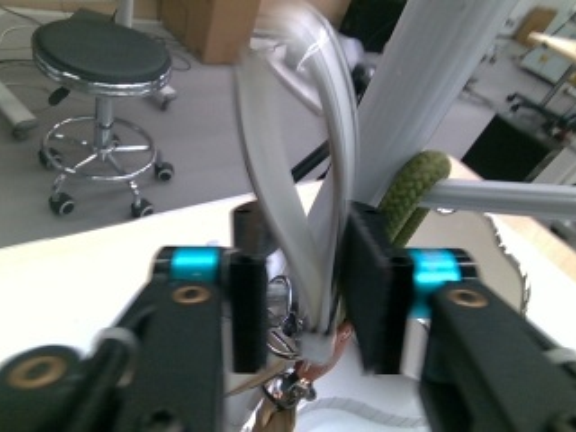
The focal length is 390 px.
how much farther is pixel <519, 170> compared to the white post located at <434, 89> about 178.6 centimetres
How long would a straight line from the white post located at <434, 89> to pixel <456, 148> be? about 247.1 centimetres
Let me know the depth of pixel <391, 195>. about 9.1 centimetres
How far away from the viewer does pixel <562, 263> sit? about 51.3 centimetres
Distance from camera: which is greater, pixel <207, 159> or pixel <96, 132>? pixel <207, 159>
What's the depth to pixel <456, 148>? about 234.2 centimetres
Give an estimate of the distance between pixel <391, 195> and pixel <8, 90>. about 160.3 centimetres
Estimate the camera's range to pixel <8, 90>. about 128.1 centimetres
